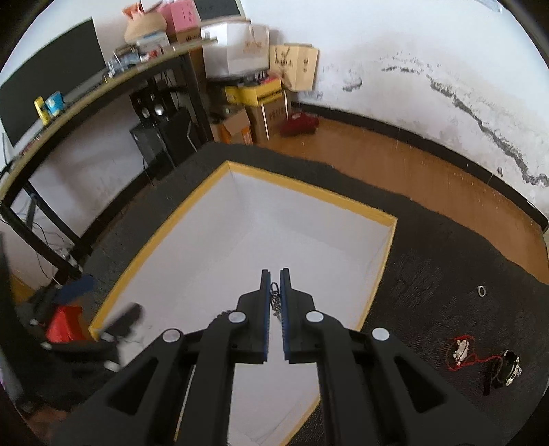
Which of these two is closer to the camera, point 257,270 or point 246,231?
point 257,270

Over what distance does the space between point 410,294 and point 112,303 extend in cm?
40.0

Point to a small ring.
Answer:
(482, 291)

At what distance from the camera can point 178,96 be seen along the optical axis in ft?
3.28

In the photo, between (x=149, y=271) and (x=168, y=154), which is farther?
(x=168, y=154)

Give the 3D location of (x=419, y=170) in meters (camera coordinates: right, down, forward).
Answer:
(0.874, -0.331, 1.037)

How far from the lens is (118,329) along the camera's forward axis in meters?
0.11

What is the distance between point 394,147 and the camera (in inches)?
46.49

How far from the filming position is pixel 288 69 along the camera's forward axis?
1129 millimetres

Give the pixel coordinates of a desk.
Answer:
(104, 88)

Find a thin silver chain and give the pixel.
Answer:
[274, 298]

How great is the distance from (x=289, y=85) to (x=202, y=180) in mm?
1167

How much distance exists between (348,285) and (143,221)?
416 millimetres

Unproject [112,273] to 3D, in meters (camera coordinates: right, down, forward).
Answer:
(-0.330, 0.099, 0.318)

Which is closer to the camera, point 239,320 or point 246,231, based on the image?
point 239,320

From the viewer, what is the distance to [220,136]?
104.5 cm

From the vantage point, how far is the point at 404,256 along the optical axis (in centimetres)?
28.8

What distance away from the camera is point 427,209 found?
334 millimetres

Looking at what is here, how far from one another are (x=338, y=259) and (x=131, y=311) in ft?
0.87

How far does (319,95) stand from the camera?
133.3 cm
